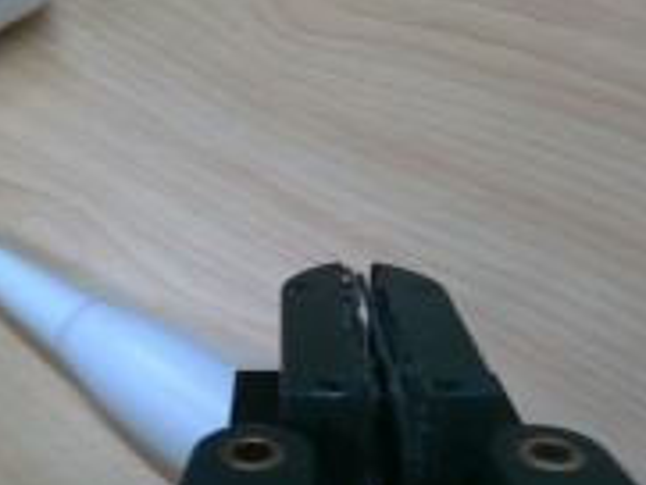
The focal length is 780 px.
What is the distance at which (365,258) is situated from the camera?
0.618ft

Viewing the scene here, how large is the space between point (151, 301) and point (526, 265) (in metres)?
0.090

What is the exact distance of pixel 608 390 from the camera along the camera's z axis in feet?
0.544

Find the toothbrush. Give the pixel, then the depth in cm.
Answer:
[73, 322], 17.6 cm

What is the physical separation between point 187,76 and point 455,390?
0.557ft

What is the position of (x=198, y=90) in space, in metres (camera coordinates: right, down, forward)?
(-0.036, -0.043, 0.222)

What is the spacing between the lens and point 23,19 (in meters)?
0.245

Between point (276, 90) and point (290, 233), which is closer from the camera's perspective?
point (290, 233)

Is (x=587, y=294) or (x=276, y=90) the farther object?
(x=276, y=90)

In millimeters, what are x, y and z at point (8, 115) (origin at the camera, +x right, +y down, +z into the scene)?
(-92, -37, 224)

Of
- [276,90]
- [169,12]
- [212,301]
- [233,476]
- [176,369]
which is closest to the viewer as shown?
[233,476]

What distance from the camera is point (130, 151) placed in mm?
213

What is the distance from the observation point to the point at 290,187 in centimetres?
20.1

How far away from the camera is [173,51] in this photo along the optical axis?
0.759 ft

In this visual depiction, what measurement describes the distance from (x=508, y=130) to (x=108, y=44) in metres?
0.121

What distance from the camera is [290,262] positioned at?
0.189 metres

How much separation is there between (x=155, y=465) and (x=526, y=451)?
0.114m

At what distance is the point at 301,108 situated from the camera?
21.5 centimetres
